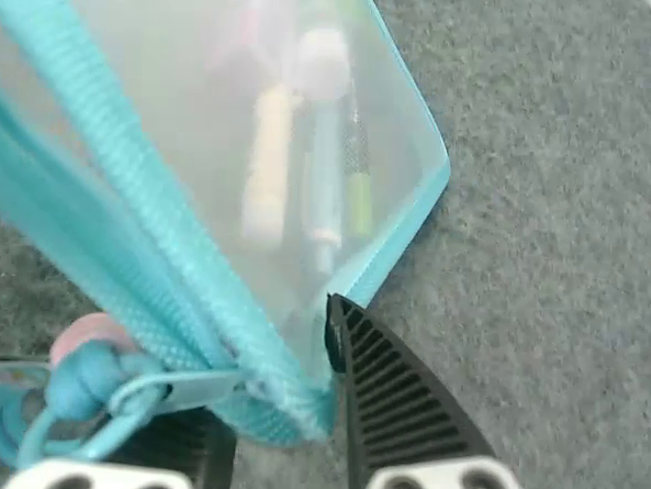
Question: How far is pixel (124, 300) to pixel (158, 192)? Measure in cm. Round it.
Answer: 2cm

Question: Depth of pixel (543, 86) from the viewer? Measure in cm. Round it.
Answer: 31cm

Question: Between pixel (271, 453) and pixel (543, 86), how far is it? Measure in cm. Round it.
Answer: 27cm

